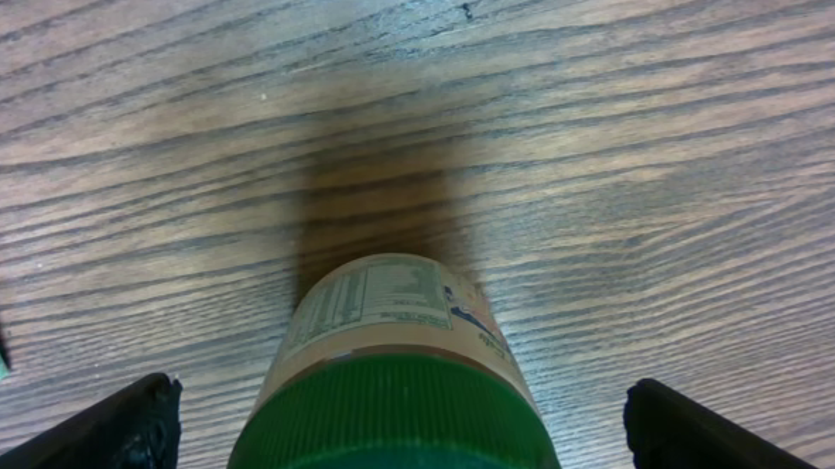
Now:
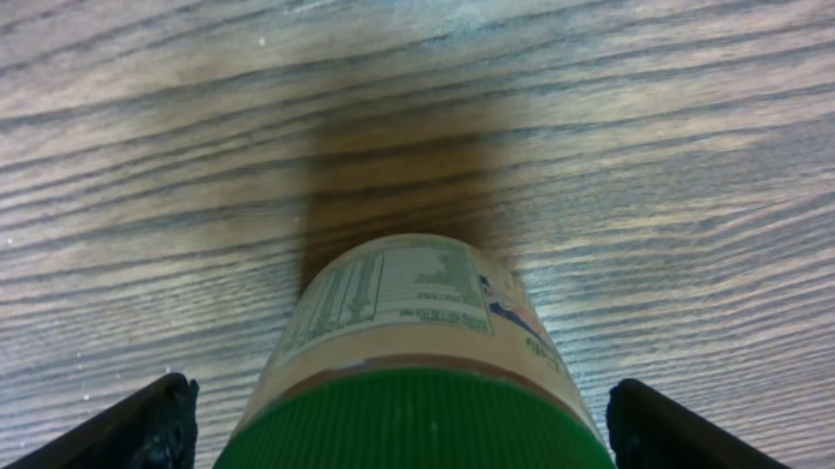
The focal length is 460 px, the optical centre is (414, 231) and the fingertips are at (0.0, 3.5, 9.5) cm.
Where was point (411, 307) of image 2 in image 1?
[389, 311]
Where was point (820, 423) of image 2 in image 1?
[738, 406]
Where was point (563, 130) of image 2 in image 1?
[512, 166]
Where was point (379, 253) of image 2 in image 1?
[363, 269]
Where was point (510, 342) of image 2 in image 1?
[466, 336]
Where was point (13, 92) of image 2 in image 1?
[50, 139]
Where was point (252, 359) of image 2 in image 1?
[252, 365]
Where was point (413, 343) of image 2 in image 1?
[390, 337]
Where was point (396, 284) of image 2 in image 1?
[377, 294]
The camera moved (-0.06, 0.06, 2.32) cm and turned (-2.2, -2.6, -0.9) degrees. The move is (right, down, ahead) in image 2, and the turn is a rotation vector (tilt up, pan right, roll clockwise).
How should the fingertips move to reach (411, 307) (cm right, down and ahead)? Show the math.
Same point in image 1: (389, 311)
Lens distortion: small
With the camera's turn undone = (389, 311) rotated by (2.2, 2.6, 0.9) degrees = (409, 293)
Parallax in y = 293 - 307 = -14 px
Pixels from centre = 293 - 231 = 62 px
Depth = (focal length * move down - pixels from centre * move ahead) / parallax = (460 * 0.06 - 62 * 2.32) / (-14) = (27.6 - 143.84) / (-14) = -116.24 / (-14) = 8.3 cm
Right of the camera = (x - centre x) * depth / focal length = (411 - 414) * 8.3 / 460 = -0.1 cm
Down from the camera = (y - centre y) * depth / focal length = (307 - 231) * 8.3 / 460 = 1.4 cm
Offset = (right, down, depth) - fingertips = (-0.1, 1.4, 8.3) - (0.0, 3.5, 9.5) = (-0.1, -2.1, -1.2) cm
Would closing now pinch that exact spot? no
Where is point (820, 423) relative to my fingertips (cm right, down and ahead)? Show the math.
Same point in image 1: (738, 406)
Lens distortion: small
With the camera's turn undone = (738, 406) rotated by (2.2, 2.6, 0.9) degrees = (763, 397)
Parallax in x = 763 - 820 = -57 px
Pixels from centre = 763 - 414 = 349 px
Depth = (focal length * move right - pixels from centre * move ahead) / parallax = (460 * (-0.06) - 349 * 2.32) / (-57) = (-27.6 - 809.68) / (-57) = -837.28 / (-57) = 14.7 cm
Right of the camera = (x - centre x) * depth / focal length = (820 - 414) * 14.7 / 460 = 13.0 cm
Down from the camera = (y - centre y) * depth / focal length = (423 - 231) * 14.7 / 460 = 6.1 cm
Offset = (right, down, depth) - fingertips = (13.0, 6.1, 14.7) - (0.0, 3.5, 9.5) = (13.0, 2.6, 5.2) cm
Would closing now pinch that exact spot? no
